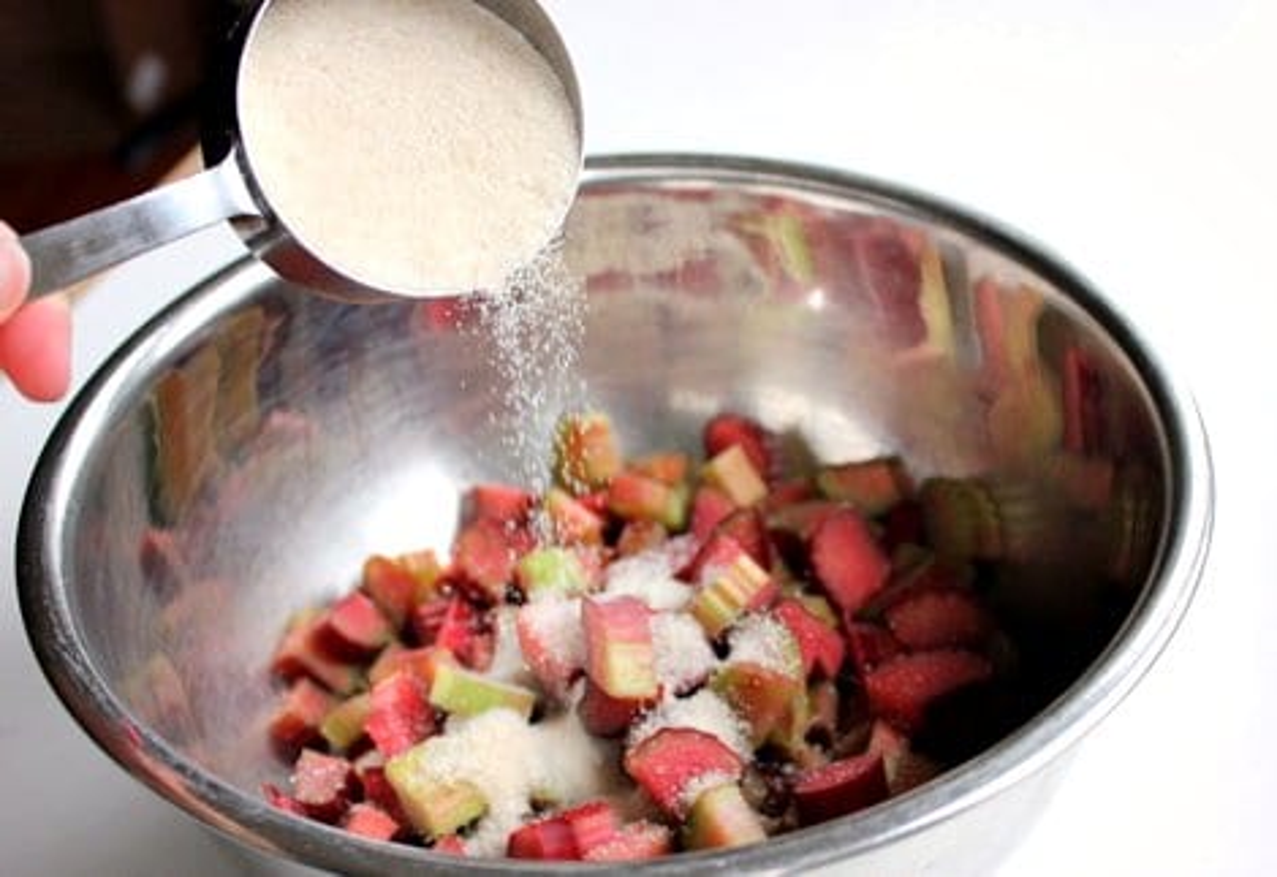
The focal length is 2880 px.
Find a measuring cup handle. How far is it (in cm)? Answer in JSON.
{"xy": [134, 226], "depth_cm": 53.4}
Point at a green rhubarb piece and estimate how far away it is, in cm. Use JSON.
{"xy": [476, 693], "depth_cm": 61.2}
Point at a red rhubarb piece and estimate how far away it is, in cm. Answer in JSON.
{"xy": [919, 682], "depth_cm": 60.5}
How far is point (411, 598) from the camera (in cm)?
65.1
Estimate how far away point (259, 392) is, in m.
0.635
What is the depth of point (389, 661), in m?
0.634
